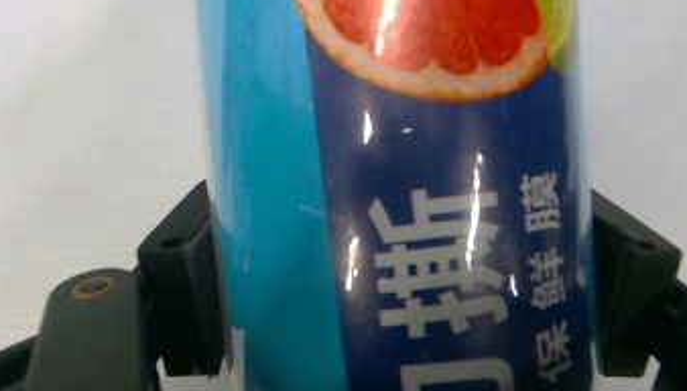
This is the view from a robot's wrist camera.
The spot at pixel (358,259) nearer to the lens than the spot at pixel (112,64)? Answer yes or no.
Yes

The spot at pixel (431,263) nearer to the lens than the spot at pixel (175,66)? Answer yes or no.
Yes

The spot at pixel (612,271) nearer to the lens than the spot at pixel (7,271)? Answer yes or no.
Yes

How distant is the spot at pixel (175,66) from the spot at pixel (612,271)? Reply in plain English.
Measured point to point, the spot at pixel (612,271) and the spot at pixel (175,66) are 10.1 centimetres apart.

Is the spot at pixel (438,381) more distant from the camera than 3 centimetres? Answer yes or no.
Yes

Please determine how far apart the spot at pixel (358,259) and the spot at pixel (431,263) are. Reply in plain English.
Measured point to point, the spot at pixel (358,259) and the spot at pixel (431,263) are 1.0 centimetres apart.

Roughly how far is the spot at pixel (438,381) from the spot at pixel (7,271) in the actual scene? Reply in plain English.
The distance separating the spot at pixel (438,381) and the spot at pixel (7,271) is roughly 10.3 centimetres.

